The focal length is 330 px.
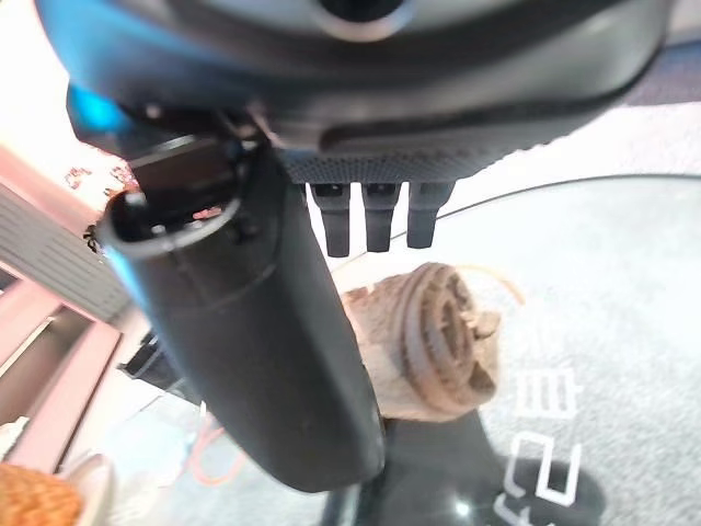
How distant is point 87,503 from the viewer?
0.323 meters

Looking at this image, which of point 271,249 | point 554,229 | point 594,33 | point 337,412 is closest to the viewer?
point 594,33

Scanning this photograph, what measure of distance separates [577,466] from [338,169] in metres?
0.142

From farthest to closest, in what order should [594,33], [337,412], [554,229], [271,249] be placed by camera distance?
1. [554,229]
2. [337,412]
3. [271,249]
4. [594,33]

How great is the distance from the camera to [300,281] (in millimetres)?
70

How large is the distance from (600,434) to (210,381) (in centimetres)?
14.5

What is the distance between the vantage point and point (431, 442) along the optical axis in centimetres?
17.2

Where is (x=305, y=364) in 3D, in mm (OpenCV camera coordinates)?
(-10, 21, 76)

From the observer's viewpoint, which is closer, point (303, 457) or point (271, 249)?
point (271, 249)

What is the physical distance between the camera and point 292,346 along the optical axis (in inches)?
2.85

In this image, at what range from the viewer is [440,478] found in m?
0.157

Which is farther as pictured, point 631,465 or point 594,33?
point 631,465

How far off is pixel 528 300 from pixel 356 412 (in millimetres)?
142

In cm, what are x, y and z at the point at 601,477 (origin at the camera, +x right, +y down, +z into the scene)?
(9.1, 7.4, 11.9)

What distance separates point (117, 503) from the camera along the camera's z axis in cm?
34.6

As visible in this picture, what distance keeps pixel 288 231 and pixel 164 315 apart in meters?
0.028

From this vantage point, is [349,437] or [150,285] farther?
[349,437]

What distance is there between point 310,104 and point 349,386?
0.069 metres

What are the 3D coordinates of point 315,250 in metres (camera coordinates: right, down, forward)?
(-0.008, -0.005, 0.077)

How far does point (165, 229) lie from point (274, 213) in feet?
0.065

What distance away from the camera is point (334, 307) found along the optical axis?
84 mm

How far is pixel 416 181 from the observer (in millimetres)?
79

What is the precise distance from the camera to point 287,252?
67mm
